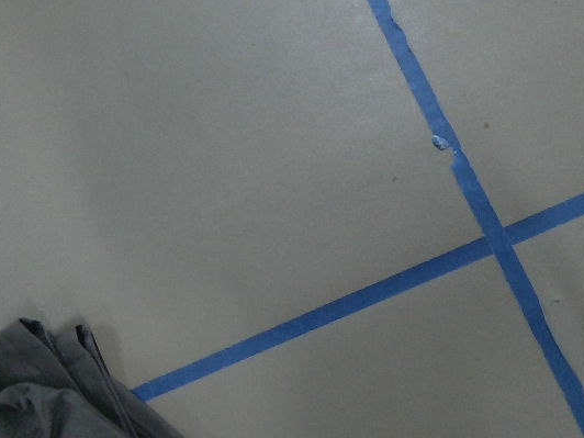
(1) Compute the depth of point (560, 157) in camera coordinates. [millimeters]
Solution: 259 mm.
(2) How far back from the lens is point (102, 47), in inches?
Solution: 12.9 in.
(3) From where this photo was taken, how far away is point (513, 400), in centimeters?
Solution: 25.2 cm.
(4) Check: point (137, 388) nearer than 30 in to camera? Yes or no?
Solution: Yes.
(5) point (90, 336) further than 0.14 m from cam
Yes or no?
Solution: Yes.
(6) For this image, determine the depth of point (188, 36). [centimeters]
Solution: 31.5 cm.
